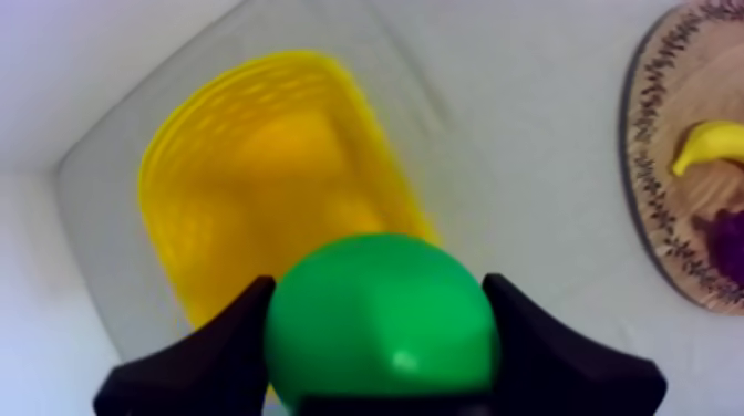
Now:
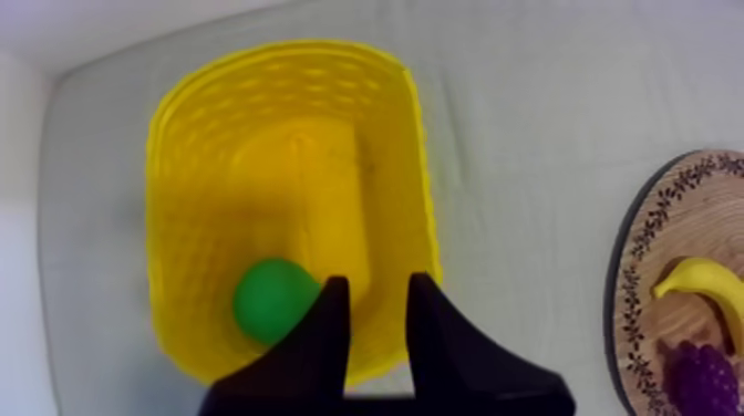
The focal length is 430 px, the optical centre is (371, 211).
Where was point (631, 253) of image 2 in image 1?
[637, 139]
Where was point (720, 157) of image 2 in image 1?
[701, 8]
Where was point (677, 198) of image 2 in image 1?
[668, 66]
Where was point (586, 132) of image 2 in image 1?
[552, 28]
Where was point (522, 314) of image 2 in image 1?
[544, 233]
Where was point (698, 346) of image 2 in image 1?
[735, 212]
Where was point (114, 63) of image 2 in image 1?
[94, 135]
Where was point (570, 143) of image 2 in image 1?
[539, 45]
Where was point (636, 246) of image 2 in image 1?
[639, 130]
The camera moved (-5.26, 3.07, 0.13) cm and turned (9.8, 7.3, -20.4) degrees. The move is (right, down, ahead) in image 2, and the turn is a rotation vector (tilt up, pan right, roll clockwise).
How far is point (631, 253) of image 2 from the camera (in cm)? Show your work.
In image 1: (637, 139)
Lens distortion: too large to triangulate
Estimated depth ≈ 33.8 cm
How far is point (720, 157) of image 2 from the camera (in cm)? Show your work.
In image 1: (701, 8)
Lens distortion: too large to triangulate
Estimated depth ≈ 34.9 cm
